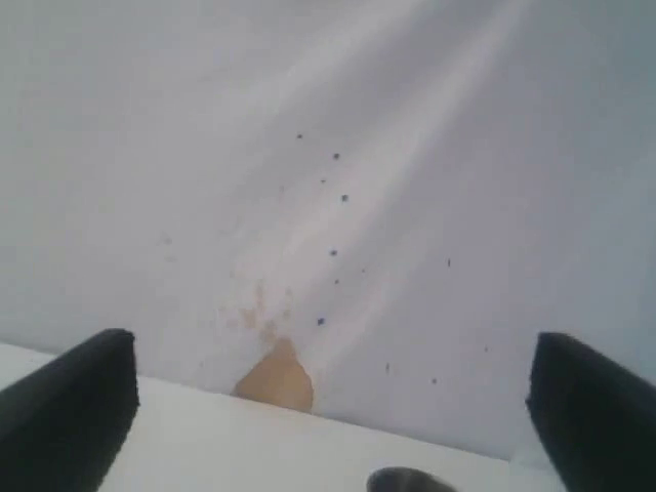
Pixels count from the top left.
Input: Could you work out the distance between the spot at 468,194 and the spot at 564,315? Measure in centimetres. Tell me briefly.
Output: Looks like 23 centimeters.
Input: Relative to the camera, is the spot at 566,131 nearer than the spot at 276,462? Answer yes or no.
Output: No.
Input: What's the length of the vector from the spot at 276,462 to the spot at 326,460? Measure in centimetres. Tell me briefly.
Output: My estimate is 7 centimeters.
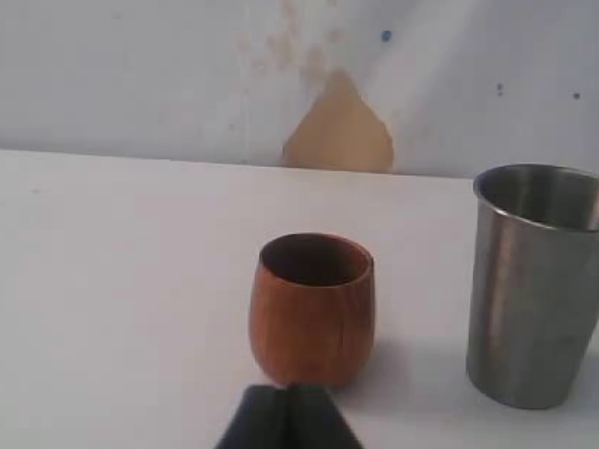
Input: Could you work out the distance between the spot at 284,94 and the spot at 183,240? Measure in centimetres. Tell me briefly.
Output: Looks like 20 centimeters.
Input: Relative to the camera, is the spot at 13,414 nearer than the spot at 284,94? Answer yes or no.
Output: Yes.
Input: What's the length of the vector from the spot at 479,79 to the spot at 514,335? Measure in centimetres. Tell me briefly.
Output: My estimate is 35 centimeters.
